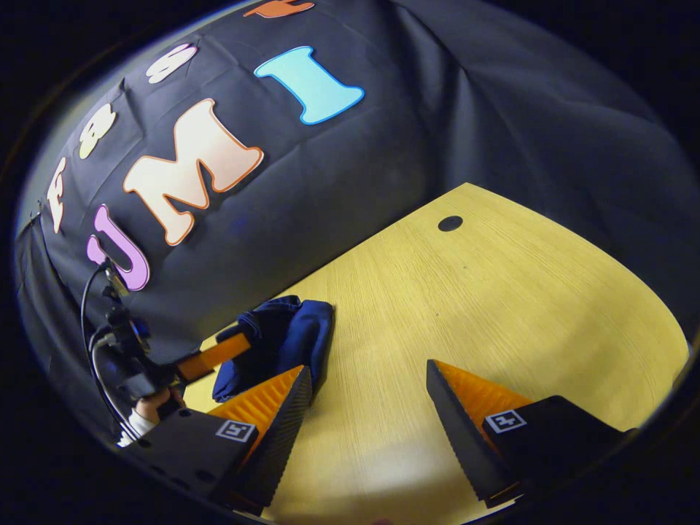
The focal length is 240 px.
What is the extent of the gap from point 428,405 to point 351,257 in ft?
1.494

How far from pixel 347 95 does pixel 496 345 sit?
0.642 metres

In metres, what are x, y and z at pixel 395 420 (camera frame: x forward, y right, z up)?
(0.223, 0.052, -0.221)

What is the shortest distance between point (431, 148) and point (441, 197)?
0.160 m

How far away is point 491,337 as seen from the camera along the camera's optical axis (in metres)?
0.237

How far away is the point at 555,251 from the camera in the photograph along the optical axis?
0.252 meters

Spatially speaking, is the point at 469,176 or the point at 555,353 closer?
the point at 555,353

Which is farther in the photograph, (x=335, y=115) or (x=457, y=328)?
(x=335, y=115)

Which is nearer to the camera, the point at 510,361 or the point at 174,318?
the point at 510,361

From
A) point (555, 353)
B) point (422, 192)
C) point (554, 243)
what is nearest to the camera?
point (555, 353)

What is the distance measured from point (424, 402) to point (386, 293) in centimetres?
23.7

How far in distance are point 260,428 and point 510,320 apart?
0.294 m

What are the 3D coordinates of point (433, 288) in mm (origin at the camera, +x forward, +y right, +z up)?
(365, 137, -48)

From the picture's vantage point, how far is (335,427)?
0.835 feet

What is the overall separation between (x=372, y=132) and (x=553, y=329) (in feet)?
1.908

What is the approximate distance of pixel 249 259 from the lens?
23.84 inches

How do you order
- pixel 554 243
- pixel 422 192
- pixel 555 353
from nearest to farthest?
pixel 555 353
pixel 554 243
pixel 422 192

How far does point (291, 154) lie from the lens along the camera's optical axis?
1.615 feet

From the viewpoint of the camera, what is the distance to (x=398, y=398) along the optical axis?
0.813 ft

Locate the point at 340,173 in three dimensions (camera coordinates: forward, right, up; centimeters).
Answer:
(53.8, -2.7, 24.7)

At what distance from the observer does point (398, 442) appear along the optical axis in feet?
0.632

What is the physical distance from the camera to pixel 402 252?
498mm

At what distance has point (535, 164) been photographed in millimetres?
522
